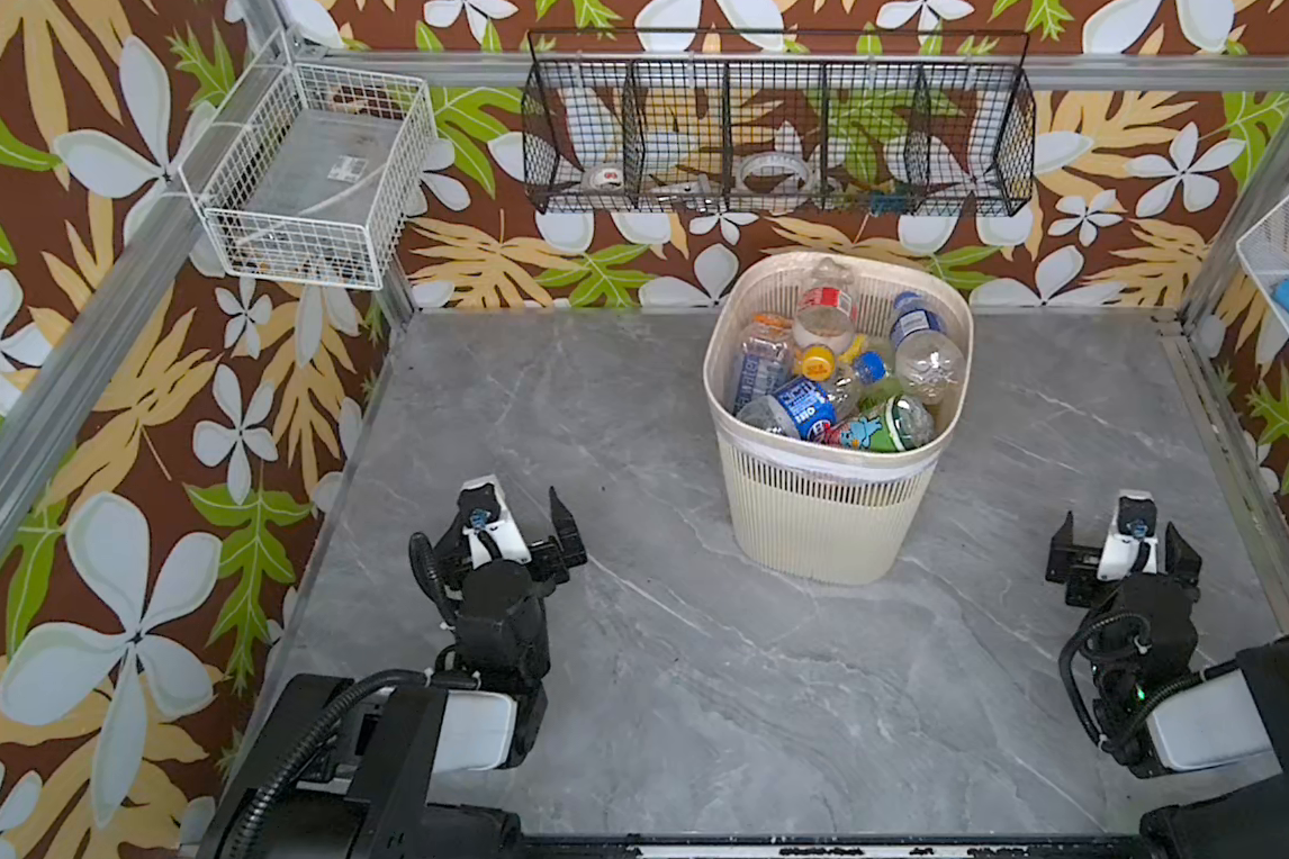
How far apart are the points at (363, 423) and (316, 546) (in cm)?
19.1
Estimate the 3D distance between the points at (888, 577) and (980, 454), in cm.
22.7
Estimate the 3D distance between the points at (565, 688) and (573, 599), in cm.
10.4
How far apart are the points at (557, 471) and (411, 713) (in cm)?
59.0
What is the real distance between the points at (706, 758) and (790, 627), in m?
0.168
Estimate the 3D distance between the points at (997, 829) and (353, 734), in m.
0.603
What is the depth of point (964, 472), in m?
1.051
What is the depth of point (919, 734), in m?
0.853
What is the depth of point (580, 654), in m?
0.917
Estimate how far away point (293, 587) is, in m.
0.983
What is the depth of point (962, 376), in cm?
75.7
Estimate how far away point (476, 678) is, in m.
0.657
